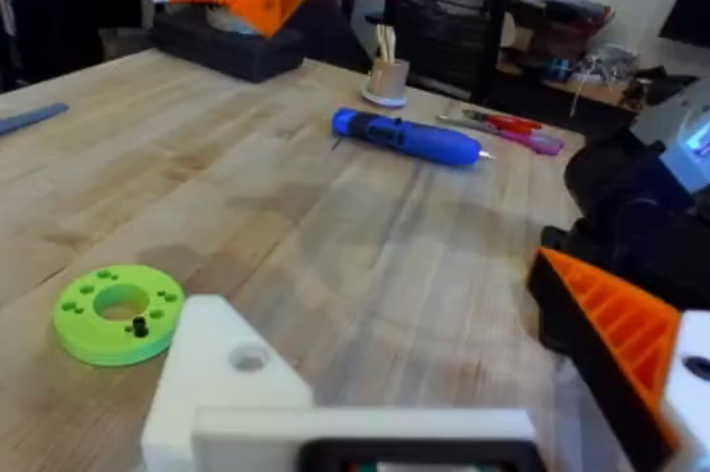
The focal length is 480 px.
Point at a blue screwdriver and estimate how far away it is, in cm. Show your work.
Location: (429, 142)
Edge pixels: (332, 121), (491, 157)
Size in pixels = √((491 - 332)² + (157 - 121)²) = 163 px
Physical size ≈ 23.6 cm
Depth = focal length · physical size / size in pixels = 480 · 23.6 / 163 = 69.5 cm
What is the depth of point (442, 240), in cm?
51.4
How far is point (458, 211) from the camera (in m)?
0.568
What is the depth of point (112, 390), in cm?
31.3
